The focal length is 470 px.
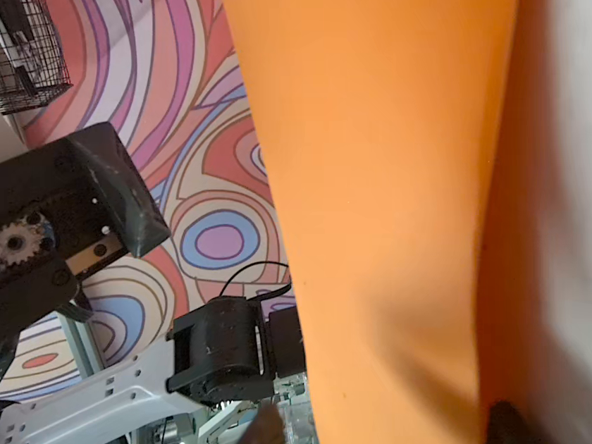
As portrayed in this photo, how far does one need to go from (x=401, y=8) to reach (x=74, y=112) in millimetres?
743

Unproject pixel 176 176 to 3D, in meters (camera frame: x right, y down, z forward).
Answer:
(-0.174, -0.070, 0.774)

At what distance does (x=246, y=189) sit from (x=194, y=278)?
0.541 feet

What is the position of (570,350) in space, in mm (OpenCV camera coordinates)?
(41, 18, 67)

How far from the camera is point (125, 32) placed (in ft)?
2.251

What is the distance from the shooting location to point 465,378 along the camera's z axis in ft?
0.300

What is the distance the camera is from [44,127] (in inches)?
28.69

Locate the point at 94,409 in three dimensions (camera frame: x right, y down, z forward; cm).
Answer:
(-17.5, 15.4, 50.3)

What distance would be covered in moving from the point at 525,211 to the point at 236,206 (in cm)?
74.3

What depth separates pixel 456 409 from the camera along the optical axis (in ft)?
0.313

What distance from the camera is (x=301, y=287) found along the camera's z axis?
0.451ft

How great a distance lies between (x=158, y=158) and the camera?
761 millimetres

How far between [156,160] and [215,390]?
39.4 cm

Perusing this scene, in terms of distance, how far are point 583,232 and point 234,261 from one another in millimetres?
793

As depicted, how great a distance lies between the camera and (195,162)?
2.525 feet

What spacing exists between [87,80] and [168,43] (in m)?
0.117

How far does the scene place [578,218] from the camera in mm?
57

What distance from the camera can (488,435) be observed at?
0.284 feet
